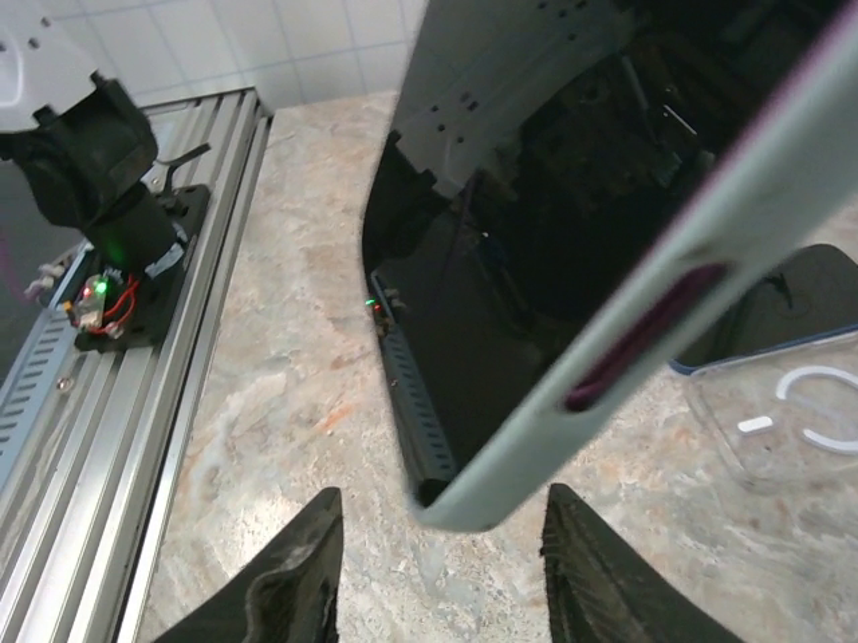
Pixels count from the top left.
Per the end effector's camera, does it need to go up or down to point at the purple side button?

up

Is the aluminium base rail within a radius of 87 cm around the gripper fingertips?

yes

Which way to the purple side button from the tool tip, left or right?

right

